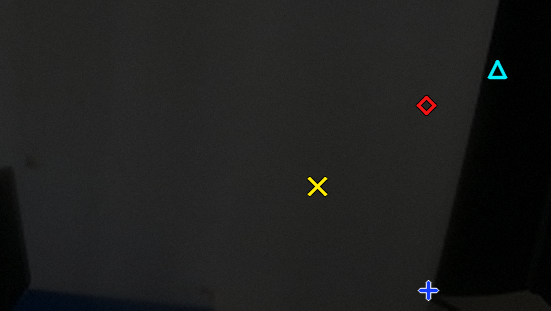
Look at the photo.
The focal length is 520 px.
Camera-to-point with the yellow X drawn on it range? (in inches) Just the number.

12.4

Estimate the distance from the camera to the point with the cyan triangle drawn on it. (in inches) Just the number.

12.2

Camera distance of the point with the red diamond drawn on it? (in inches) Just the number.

12.2

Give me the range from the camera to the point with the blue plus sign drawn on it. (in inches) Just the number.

13.5

